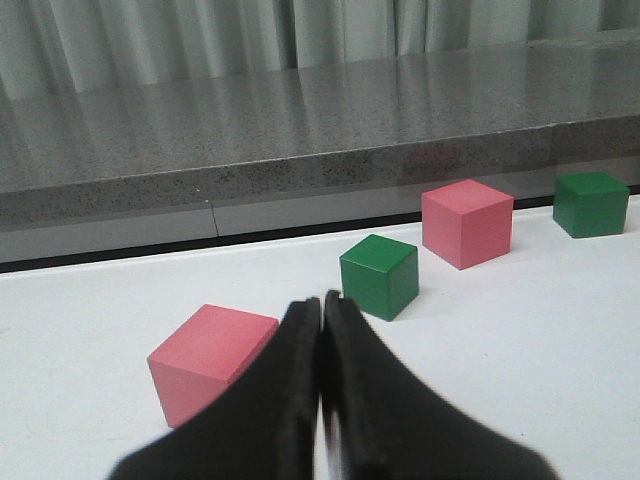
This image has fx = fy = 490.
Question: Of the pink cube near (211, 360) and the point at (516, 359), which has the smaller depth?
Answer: the pink cube near (211, 360)

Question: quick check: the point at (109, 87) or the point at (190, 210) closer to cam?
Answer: the point at (190, 210)

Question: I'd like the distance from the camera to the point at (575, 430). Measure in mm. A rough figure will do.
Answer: 299 millimeters

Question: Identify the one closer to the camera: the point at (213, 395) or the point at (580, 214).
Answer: the point at (213, 395)

